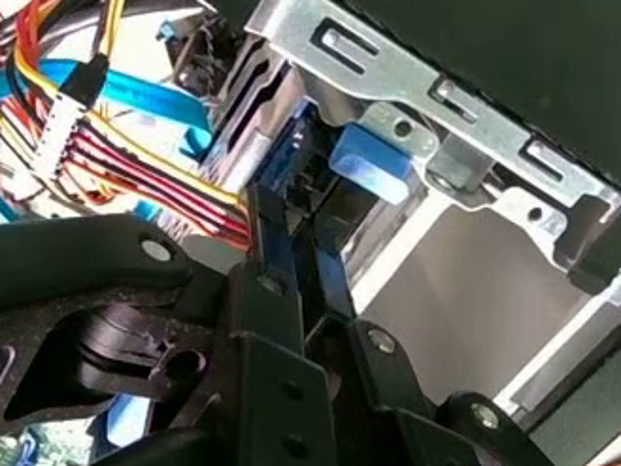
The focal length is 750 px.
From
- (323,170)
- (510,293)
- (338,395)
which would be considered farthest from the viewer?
(510,293)

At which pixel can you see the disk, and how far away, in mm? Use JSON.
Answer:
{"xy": [374, 159], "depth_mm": 154}

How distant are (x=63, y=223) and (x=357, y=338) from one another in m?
0.051

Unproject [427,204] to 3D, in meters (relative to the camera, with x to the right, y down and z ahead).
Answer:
(0.025, -0.006, 0.168)

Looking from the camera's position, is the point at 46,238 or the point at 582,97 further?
the point at 582,97

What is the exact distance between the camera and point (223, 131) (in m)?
0.218

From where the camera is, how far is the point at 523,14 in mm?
134

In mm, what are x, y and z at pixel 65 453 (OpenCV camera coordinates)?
(-124, 112, 362)

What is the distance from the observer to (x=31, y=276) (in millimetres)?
89

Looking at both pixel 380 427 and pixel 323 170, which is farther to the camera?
pixel 323 170

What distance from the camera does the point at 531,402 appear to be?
0.177 meters

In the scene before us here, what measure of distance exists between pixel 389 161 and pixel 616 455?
331 mm

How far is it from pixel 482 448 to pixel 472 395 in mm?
15

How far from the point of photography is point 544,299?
0.204 metres

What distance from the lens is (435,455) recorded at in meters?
0.096

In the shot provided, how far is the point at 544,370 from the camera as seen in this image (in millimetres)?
175

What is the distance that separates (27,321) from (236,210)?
0.252 ft

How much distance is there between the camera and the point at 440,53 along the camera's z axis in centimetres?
13.6
